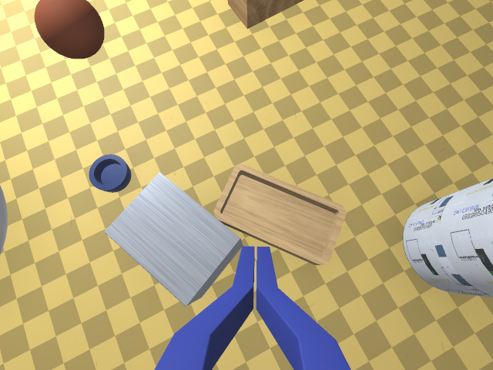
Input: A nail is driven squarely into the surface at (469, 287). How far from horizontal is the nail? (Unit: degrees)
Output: 0
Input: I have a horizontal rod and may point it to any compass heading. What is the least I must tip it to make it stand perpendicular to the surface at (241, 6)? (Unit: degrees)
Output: 0
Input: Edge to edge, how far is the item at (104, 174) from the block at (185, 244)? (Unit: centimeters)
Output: 4
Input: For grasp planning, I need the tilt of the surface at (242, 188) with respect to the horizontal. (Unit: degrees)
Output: 0
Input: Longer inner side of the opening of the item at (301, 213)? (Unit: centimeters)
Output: 9
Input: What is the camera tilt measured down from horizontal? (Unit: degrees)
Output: 74
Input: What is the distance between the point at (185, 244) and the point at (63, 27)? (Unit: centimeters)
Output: 22
